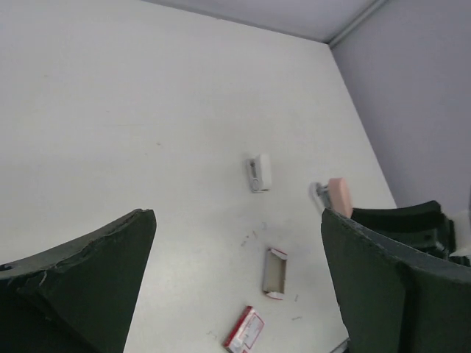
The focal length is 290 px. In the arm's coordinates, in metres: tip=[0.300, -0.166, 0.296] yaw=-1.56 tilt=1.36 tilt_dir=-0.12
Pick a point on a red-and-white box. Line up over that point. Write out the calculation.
Red-and-white box: pixel (243, 337)
Where the gripper would land: (119, 273)
Offset right in the image ~ 0.179 m
Offset up in the image ~ -0.074 m
Image right, in the arm's axes = (cos(yaw), sin(yaw)) = (cos(-1.56), sin(-1.56)) = (0.011, -1.000)
Image up, in the arm's axes = (-sin(yaw), cos(yaw)) = (1.000, 0.011)
Move = offset right * image right + offset up * image up = 0.179 * (0.011, -1.000) + (-0.074) * (1.000, 0.011) = (-0.072, -0.180) m
Goal = tip + move = (0.300, -0.166) + (-0.072, -0.180) = (0.228, -0.346) m
Distance to move = sqrt((-0.072)**2 + (-0.180)**2) = 0.194 m
Lined up before the move (within 0.02 m)? 0.194 >= 0.02, so no
